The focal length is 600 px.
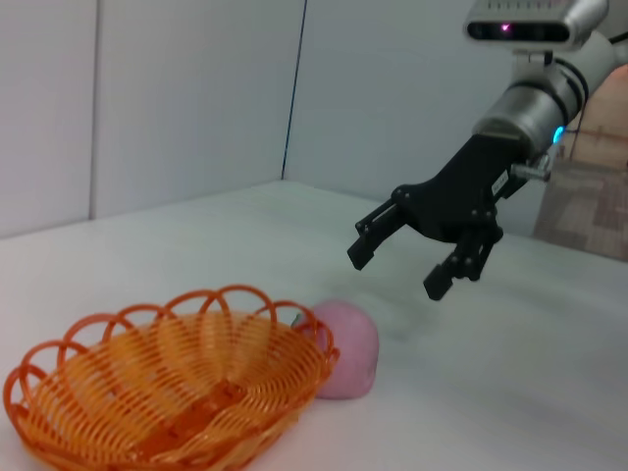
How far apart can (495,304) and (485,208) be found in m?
0.17

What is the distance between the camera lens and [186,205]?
685 mm

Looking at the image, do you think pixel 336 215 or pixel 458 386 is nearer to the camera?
pixel 458 386

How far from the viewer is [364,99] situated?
0.82 metres

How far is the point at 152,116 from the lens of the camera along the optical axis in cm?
61.9

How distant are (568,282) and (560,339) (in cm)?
15.8

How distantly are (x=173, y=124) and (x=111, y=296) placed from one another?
0.900ft

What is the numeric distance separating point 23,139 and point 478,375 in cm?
40.0

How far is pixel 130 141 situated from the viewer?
60.2cm

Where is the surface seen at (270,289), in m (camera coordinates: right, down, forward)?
(-0.030, 0.042, 0.483)

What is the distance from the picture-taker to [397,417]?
33.4 centimetres

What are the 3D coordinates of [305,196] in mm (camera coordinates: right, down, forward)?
(-3, -56, 808)

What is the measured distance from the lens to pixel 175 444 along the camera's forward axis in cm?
27.4

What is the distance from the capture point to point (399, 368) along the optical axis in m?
0.39

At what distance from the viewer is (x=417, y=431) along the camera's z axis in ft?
1.07

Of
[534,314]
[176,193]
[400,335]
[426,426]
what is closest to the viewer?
[426,426]

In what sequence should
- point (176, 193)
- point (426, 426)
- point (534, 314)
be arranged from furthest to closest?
point (176, 193)
point (534, 314)
point (426, 426)

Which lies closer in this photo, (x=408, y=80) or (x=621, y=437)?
(x=621, y=437)

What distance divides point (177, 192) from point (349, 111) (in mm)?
283

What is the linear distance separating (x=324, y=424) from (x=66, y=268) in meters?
0.26

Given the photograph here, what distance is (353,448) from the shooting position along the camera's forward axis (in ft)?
0.99

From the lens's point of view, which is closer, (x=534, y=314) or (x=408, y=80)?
(x=534, y=314)

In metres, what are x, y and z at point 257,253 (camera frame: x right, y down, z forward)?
(-0.047, 0.015, 0.562)
